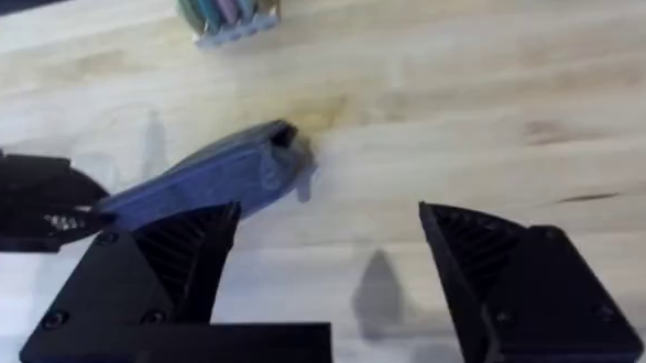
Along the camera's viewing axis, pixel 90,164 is 55.4 cm out.
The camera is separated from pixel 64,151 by 57.6 cm.
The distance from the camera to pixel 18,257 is 53.9 cm.
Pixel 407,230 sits 40.6 cm from the camera.
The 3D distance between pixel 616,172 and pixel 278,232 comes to 33.6 cm.
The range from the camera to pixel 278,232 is 44.5 cm.
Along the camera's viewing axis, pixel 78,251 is 51.5 cm out.
